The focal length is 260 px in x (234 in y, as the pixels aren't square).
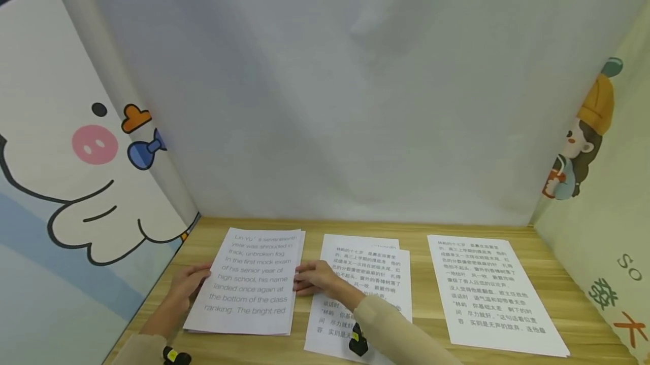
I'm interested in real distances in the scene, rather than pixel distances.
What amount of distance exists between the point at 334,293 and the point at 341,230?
0.265 meters

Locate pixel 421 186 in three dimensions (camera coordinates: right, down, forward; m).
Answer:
(0.248, 0.008, 0.698)

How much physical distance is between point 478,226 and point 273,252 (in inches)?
23.97

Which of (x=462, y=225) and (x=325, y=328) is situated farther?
(x=462, y=225)

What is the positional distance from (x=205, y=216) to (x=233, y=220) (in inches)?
3.87

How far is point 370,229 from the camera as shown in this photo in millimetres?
771

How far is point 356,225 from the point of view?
30.14 inches

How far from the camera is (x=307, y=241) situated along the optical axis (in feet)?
2.403

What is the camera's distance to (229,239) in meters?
0.717

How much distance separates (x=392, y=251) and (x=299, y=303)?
28.1 centimetres

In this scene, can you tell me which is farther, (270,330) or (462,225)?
(462,225)

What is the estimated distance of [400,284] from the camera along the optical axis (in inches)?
24.24

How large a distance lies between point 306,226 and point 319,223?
0.129 feet

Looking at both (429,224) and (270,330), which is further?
(429,224)

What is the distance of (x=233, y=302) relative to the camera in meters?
0.582

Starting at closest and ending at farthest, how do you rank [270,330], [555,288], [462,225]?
1. [270,330]
2. [555,288]
3. [462,225]

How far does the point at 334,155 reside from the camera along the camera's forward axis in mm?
653

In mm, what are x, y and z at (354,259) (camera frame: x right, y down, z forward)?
(67, 221, 680)

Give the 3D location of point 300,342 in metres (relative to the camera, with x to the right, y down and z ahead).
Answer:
(-0.058, 0.354, 0.519)

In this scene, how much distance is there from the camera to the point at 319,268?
1.938 ft

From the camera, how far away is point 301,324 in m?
0.548

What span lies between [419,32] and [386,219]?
0.514 metres

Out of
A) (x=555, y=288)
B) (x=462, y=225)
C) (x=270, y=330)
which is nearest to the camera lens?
(x=270, y=330)
